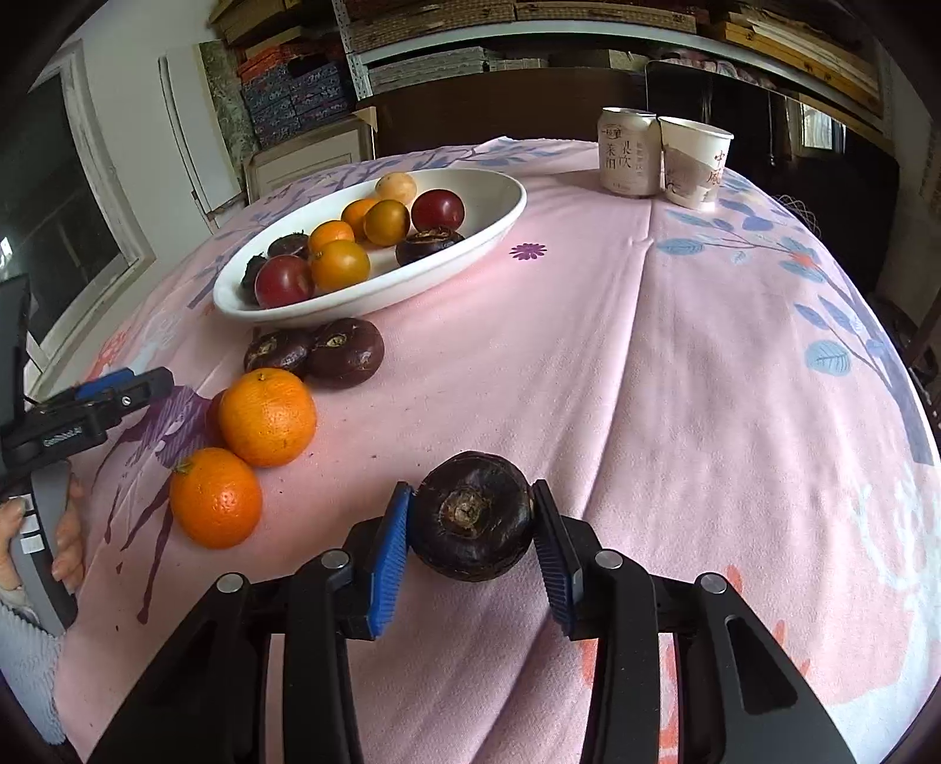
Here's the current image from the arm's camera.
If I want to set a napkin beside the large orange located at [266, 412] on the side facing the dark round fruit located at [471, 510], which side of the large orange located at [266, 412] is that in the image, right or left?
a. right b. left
a
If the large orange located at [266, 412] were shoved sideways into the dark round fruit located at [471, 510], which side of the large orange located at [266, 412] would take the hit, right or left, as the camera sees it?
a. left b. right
b
